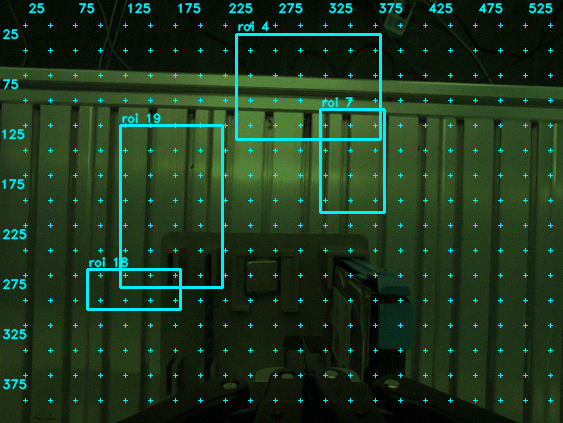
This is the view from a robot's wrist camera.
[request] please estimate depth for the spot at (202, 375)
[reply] Maybe 12.9 in.
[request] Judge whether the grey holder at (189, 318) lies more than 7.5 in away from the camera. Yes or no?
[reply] Yes
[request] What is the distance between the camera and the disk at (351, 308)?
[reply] Roughly 9.6 in.
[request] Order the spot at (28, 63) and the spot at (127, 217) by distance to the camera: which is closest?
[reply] The spot at (127, 217).
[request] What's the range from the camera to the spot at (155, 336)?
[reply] Approximately 13.9 in.
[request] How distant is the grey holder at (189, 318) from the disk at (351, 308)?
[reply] Around 7.0 in.
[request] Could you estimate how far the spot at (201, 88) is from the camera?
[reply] Depth: 14.1 in.
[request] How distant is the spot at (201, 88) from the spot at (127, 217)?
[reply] Roughly 6.0 in.
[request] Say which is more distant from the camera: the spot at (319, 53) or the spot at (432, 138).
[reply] I think the spot at (319, 53).
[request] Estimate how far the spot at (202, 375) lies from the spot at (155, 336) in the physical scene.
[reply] It comes to 2.6 in.
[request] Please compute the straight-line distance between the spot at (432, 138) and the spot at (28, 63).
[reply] I get 55.9 in.
